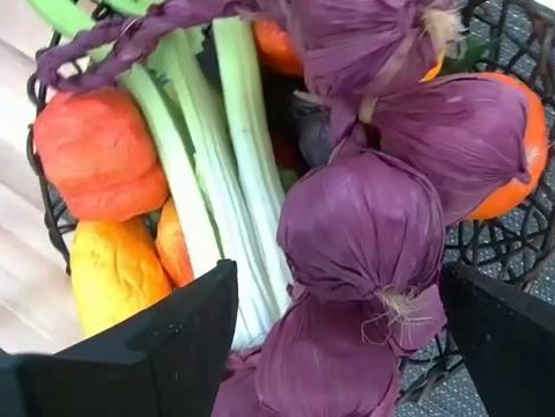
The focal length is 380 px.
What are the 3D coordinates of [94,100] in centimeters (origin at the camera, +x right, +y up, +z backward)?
(-9.1, 5.4, -19.6)

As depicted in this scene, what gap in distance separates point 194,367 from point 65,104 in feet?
0.557

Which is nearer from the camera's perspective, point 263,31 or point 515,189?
point 515,189

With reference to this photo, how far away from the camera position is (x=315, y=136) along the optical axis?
0.201 metres

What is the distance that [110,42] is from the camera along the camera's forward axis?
0.642ft

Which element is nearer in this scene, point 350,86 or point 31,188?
point 350,86

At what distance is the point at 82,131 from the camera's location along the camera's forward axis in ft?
0.626

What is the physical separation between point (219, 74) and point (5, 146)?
1.113 feet

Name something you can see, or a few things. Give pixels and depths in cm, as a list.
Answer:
- yellow lemon (116, 272): 22.9 cm
- leek (209, 151): 19.6 cm

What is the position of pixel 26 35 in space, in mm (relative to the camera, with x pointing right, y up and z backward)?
(-242, 168, -385)

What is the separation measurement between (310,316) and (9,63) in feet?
1.408

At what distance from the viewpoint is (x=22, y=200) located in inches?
16.73

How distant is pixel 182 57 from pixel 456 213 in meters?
0.149

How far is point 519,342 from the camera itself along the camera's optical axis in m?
0.070

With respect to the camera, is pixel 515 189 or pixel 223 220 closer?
pixel 515 189

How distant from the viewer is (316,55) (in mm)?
112

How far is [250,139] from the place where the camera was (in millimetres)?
199

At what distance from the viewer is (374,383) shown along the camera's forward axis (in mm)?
115
